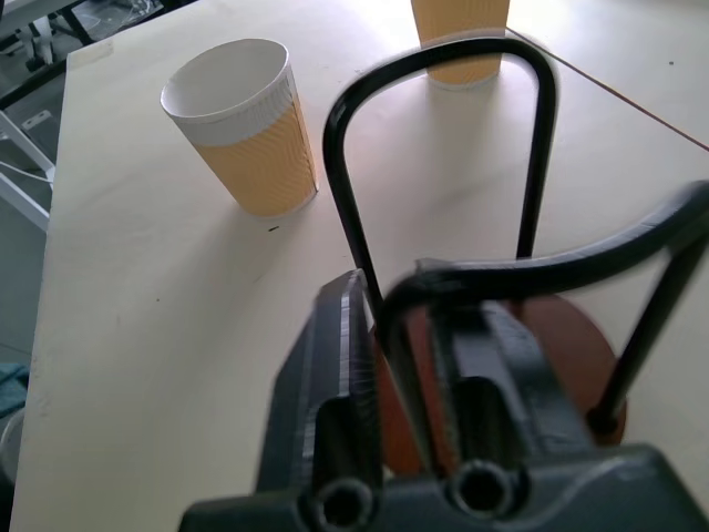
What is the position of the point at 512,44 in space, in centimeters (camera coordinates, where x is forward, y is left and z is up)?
(8.7, -3.3, 4.5)

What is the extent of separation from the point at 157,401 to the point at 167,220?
138 mm

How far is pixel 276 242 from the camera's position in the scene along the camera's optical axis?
0.864ft

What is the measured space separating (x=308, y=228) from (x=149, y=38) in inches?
17.12

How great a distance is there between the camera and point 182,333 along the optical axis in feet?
0.76

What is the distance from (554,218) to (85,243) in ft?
1.00

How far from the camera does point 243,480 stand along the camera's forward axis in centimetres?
17.5

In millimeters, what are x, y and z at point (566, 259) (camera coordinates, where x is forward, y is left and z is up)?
(69, -34, 1)

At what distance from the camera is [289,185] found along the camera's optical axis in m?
0.27

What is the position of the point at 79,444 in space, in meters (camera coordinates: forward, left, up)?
(0.203, 0.129, -0.084)

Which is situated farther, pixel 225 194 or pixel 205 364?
pixel 225 194

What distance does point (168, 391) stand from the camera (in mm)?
210

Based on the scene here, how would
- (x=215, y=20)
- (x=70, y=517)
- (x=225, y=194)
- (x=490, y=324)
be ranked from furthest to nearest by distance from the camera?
(x=215, y=20) > (x=225, y=194) > (x=70, y=517) > (x=490, y=324)

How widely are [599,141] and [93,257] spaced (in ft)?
1.10

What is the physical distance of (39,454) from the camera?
206 millimetres

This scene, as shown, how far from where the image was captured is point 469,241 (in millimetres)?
232

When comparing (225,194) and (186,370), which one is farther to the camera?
(225,194)

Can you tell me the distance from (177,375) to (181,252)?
89mm

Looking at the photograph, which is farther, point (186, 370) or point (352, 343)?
point (186, 370)

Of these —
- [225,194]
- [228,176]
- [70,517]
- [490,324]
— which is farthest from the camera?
[225,194]

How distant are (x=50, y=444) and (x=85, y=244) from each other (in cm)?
14.6

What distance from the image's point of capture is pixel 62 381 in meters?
0.23

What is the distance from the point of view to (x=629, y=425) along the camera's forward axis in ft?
0.52
